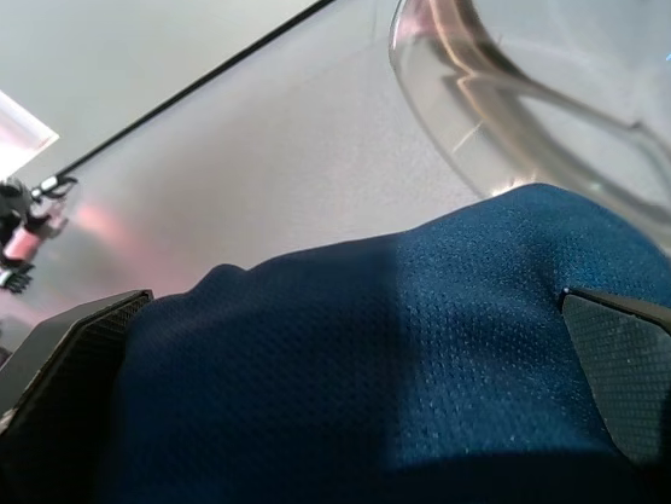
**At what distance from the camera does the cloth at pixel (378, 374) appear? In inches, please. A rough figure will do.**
about 3 in

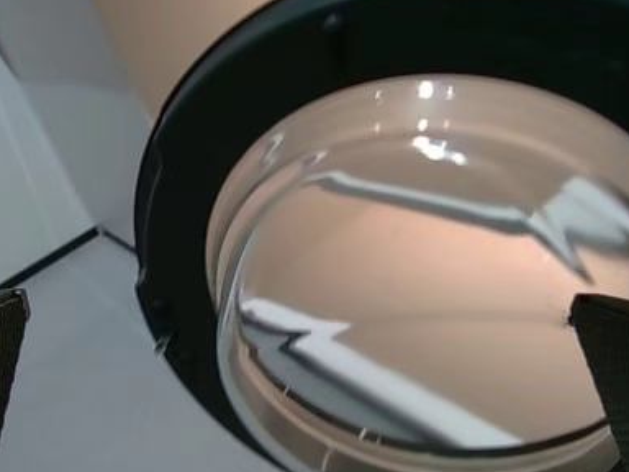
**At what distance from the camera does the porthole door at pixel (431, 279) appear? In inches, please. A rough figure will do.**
about 14 in

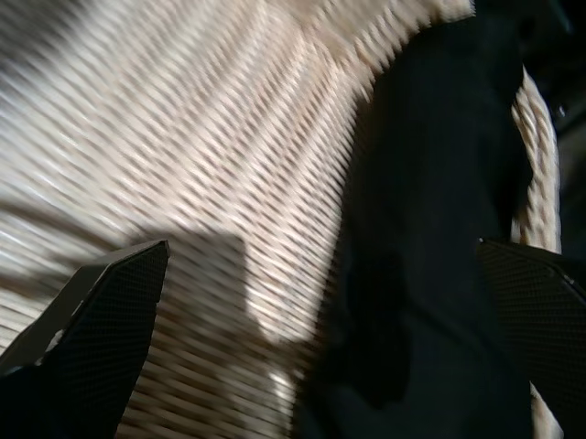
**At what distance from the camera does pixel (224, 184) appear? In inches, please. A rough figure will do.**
about 7 in

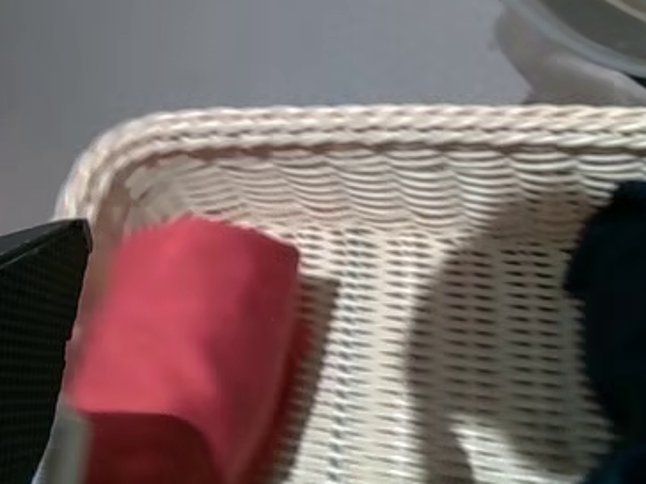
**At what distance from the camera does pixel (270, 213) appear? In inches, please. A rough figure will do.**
about 13 in

